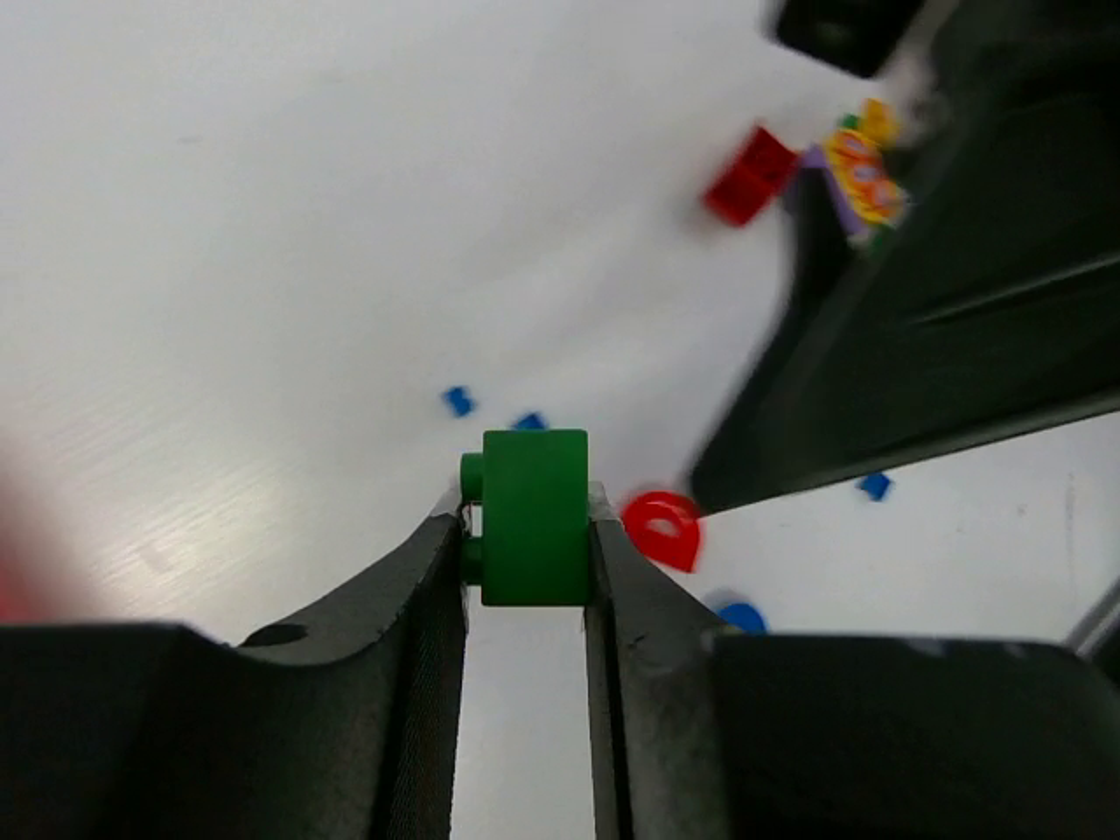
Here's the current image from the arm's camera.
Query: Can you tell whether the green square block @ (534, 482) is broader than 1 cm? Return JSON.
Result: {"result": true}
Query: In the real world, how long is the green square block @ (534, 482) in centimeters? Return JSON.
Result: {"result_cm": 3.4}
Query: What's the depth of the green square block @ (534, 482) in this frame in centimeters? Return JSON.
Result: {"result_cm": 13.4}
